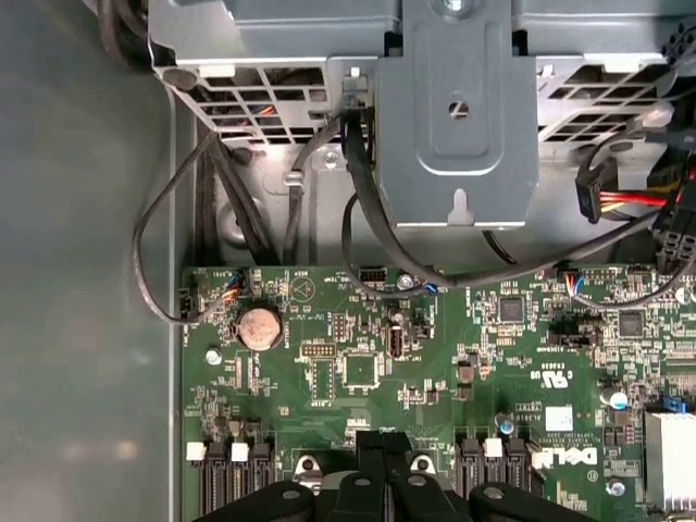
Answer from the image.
### Give me the range from the camera to the board at pixel (430, 413).
Somewhere near 20.9cm.

### How far is the point at (239, 26) to the grey drive cage at pixel (457, 109)?
Around 7.3cm, point to point.

### Who's closer to the camera, the point at (183, 312) or the grey drive cage at pixel (457, 109)?
Going with the grey drive cage at pixel (457, 109).

### Measure how far the point at (58, 359) and the board at pixel (430, 413) are from each other.
About 15.7cm.

### Tell which is farther away: the point at (647, 23) or the point at (206, 175).
The point at (206, 175) is deeper.

### Between the point at (239, 26) and the point at (178, 343), which is at greater depth?
The point at (178, 343) is the farther one.

### Could you work out the distance between the point at (178, 343) and the point at (647, 23)?
Looks like 22.3cm.

### how far away is the point at (58, 359) from the camera in this shot
I'd say 12.9cm.

